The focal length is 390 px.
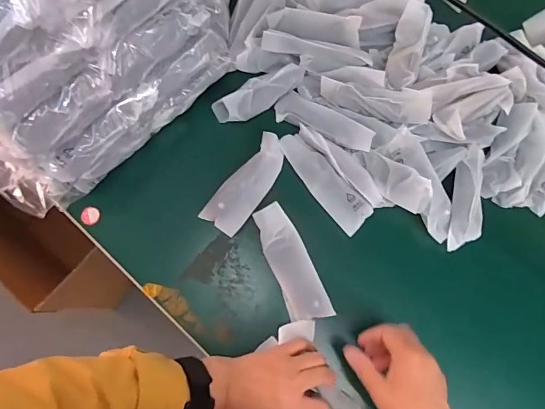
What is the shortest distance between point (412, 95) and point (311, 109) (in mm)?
136

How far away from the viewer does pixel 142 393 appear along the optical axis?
0.352 m

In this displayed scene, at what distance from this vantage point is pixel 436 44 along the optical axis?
1.910ft

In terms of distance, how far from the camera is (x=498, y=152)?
1.763 feet

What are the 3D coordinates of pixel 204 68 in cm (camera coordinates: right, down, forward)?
(-8.9, -17.9, 51.3)

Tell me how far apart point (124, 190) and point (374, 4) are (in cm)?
45.9

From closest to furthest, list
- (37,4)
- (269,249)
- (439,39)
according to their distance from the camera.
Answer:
(37,4), (269,249), (439,39)

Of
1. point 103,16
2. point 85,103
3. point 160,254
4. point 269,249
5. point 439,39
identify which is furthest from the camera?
point 160,254

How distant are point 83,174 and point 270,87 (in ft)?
0.907

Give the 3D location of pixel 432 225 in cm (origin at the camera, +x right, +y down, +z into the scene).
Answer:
(21.1, 2.8, 51.5)

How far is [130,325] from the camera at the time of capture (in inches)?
57.60

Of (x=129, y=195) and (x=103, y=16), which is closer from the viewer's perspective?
(x=103, y=16)

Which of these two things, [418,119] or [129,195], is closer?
[418,119]

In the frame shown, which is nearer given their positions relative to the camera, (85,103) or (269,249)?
(85,103)

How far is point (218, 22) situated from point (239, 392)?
49.8 centimetres

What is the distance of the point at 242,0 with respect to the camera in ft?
1.918

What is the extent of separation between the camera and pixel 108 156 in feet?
1.675

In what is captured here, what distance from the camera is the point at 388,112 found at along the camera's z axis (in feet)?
1.725

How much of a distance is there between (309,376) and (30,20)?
42.3cm

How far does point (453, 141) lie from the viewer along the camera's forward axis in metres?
0.518

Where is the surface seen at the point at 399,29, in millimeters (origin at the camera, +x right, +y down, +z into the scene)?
(183, -253, 560)

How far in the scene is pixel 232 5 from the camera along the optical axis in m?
0.607

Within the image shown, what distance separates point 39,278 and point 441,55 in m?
1.338
